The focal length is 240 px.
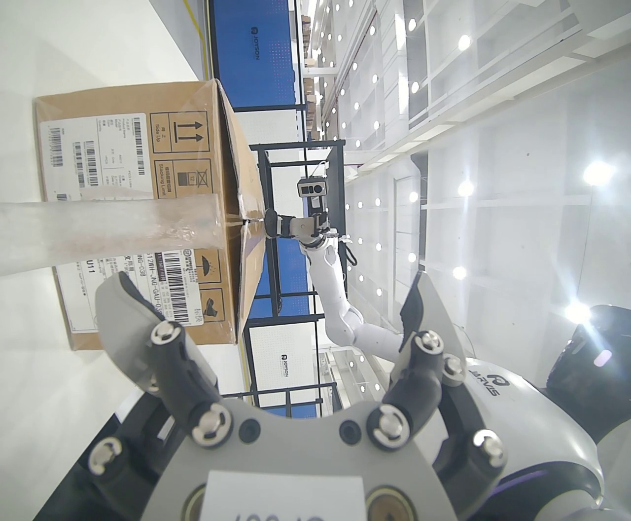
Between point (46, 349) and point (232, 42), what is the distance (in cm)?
382.6

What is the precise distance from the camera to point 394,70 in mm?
4403

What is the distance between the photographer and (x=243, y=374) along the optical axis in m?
3.353

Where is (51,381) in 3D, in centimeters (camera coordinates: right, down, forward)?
(-22.3, 10.4, 19.1)

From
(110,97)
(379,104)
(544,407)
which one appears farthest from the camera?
(379,104)

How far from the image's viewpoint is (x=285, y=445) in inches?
2.07

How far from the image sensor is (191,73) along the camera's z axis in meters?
0.568

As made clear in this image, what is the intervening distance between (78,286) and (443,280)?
5.759m

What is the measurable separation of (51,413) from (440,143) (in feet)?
20.345

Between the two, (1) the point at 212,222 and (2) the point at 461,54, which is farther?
(2) the point at 461,54

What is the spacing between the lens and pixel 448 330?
90mm

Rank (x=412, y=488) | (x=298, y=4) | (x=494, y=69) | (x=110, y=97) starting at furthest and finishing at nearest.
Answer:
(x=494, y=69) → (x=298, y=4) → (x=110, y=97) → (x=412, y=488)

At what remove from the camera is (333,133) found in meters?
5.592

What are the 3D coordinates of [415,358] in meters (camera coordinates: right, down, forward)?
(0.036, 0.029, 0.072)

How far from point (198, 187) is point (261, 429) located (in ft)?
0.645

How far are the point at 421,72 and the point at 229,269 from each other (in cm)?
598.5

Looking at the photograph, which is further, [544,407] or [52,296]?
[544,407]

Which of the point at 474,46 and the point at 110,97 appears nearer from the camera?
the point at 110,97

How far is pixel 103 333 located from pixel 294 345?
11.728 ft

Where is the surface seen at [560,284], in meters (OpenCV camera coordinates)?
(3.933, 0.297, 3.316)

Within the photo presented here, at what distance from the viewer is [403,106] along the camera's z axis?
461.1 cm

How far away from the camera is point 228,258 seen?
21.6 cm

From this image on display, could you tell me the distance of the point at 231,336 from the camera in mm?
228
